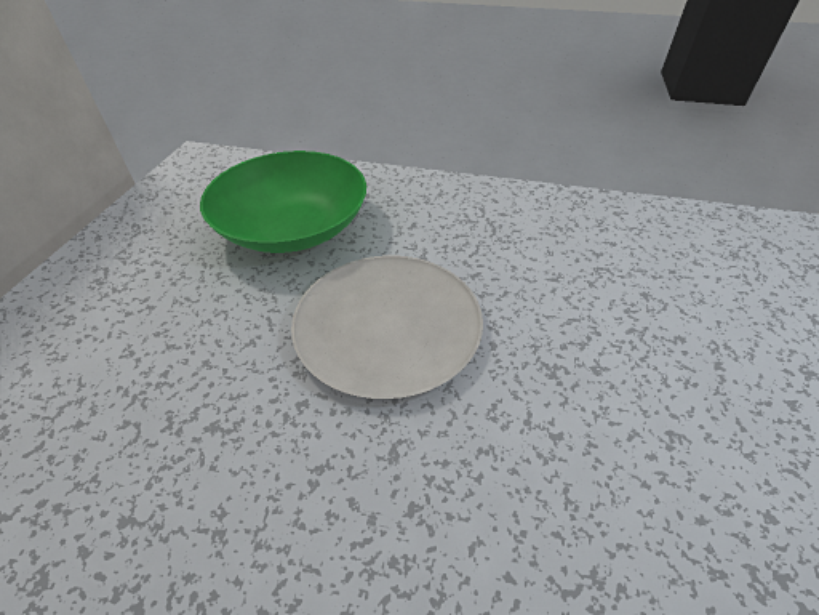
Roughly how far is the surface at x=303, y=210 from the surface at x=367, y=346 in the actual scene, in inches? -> 8.5
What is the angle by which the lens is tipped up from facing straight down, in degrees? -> 43
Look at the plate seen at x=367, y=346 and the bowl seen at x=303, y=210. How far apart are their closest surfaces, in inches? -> 1.2
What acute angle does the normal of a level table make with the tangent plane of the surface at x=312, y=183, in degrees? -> 49
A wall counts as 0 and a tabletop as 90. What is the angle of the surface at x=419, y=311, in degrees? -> 90
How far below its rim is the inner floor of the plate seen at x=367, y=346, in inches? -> 0.4
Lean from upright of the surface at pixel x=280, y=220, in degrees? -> 90
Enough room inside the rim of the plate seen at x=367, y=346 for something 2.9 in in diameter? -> Yes
